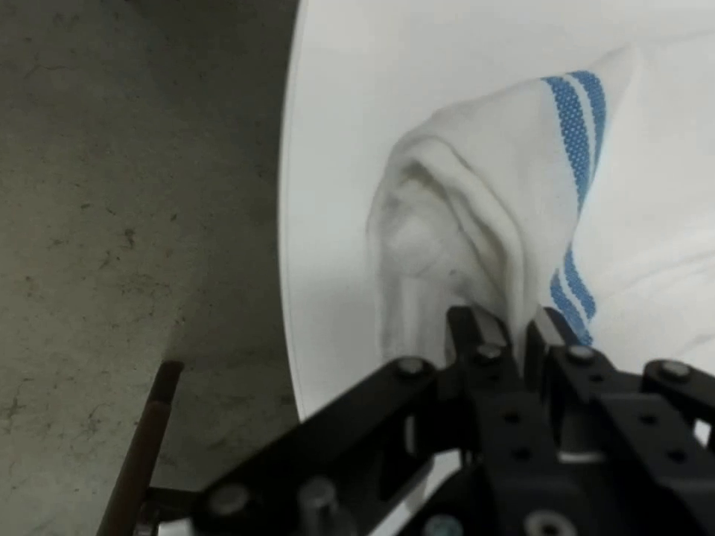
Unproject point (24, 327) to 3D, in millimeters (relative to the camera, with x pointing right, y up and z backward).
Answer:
(-545, -98, -946)

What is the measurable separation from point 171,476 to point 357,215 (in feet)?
3.197

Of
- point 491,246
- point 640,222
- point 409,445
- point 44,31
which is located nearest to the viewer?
point 409,445

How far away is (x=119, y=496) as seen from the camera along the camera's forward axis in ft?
2.108

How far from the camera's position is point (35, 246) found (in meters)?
0.920

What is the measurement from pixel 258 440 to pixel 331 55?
95.1cm

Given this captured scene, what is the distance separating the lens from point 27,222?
910 millimetres

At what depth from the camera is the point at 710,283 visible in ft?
0.867

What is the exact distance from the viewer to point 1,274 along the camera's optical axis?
3.025 ft

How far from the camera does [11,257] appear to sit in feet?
3.014

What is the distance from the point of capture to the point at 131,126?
2.958 feet

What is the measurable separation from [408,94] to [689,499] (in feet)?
0.600

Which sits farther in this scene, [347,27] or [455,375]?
[347,27]

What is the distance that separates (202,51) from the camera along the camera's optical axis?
2.923 ft

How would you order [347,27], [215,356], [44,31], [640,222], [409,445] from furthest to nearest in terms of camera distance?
[215,356] → [44,31] → [640,222] → [347,27] → [409,445]

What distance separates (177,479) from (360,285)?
3.146ft

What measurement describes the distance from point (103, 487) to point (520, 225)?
43.18 inches

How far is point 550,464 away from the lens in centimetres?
8.5

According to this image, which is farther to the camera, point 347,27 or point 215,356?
point 215,356

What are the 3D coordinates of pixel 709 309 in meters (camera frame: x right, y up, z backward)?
(0.181, -0.021, -0.268)

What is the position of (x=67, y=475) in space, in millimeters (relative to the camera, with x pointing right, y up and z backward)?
(-514, -371, -1018)

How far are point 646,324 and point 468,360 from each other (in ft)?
0.598
